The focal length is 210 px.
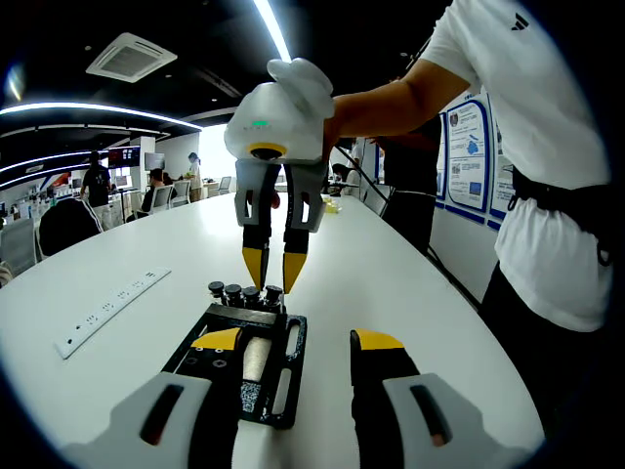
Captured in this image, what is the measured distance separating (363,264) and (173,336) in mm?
381

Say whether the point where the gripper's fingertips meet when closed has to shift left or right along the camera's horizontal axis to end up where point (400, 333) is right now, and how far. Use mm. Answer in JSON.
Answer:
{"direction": "right", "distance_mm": 123}

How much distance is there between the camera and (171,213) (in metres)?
0.93

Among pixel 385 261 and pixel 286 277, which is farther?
pixel 385 261

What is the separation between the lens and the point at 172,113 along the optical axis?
13.333ft

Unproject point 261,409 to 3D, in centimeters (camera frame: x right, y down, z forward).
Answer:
(-3.3, 13.8, 11.8)

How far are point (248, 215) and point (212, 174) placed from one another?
6486 millimetres

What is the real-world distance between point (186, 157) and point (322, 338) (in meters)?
7.14

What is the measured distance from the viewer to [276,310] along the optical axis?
0.21 m

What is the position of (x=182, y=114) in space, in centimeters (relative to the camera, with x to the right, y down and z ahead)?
(-342.6, -345.6, 431.6)

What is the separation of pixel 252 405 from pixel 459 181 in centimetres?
242.9

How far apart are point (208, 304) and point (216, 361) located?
229 mm

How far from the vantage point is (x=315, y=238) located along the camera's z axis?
1.948ft

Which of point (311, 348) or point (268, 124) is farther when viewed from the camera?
point (311, 348)

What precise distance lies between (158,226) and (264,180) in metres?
0.74

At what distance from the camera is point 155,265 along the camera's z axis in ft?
1.20

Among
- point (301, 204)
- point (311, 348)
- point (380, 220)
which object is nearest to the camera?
point (301, 204)

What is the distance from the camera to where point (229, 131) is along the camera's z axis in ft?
0.38

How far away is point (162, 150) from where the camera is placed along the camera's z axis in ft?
18.05

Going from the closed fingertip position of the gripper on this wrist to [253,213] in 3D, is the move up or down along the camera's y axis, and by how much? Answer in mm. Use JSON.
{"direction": "up", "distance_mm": 80}

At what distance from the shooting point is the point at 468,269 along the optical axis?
1.51 metres

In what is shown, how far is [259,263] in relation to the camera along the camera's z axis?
0.639ft

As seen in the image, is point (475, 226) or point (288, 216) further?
point (475, 226)

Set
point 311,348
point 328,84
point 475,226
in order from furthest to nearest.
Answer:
point 475,226, point 311,348, point 328,84

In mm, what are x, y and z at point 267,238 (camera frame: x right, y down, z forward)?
(-35, 2, 199)

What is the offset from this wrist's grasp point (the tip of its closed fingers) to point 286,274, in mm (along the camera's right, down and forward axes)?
(-19, -23, 79)

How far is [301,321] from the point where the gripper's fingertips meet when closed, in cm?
13.6
